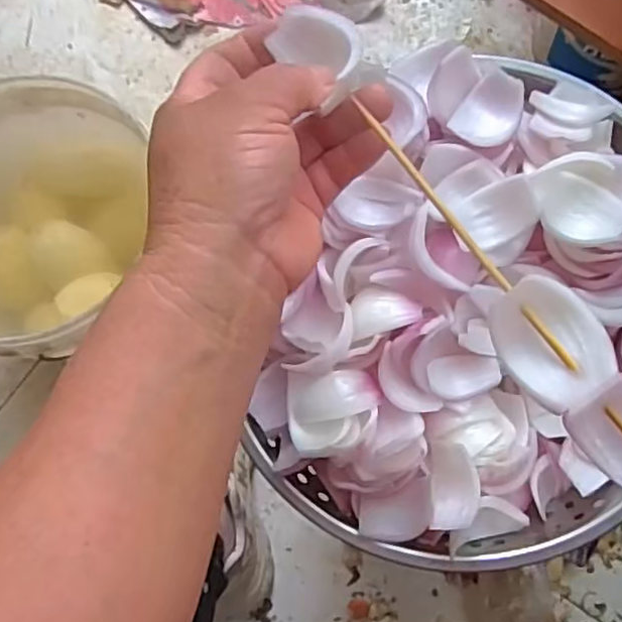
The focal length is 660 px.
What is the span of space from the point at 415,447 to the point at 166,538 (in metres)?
0.19

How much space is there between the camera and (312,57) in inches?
11.78

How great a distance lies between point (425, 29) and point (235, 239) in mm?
699

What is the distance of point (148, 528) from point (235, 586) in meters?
0.46

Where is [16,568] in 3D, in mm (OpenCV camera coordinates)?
(-88, 80, 223)

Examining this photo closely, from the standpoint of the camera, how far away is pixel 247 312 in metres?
0.26

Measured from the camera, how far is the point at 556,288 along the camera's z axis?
257mm

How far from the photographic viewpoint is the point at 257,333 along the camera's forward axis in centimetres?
26.2

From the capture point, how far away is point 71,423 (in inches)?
9.46

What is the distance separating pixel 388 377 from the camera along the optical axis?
406 millimetres

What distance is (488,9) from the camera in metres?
0.84

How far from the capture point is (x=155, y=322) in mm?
243

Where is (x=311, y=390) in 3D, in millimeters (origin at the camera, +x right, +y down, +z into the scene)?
(5, 49, 411)

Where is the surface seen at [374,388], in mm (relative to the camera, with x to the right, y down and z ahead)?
(43, 48, 408)

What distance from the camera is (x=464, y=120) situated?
1.359 ft

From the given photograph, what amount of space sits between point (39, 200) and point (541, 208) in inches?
20.25
